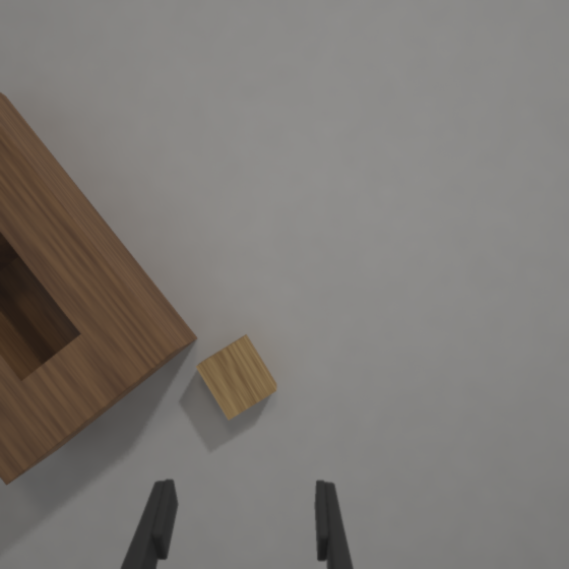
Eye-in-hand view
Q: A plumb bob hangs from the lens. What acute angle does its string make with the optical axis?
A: 1°.
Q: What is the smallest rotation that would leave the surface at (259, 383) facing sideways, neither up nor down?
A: 90°.
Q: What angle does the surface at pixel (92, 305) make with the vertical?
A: 90°.
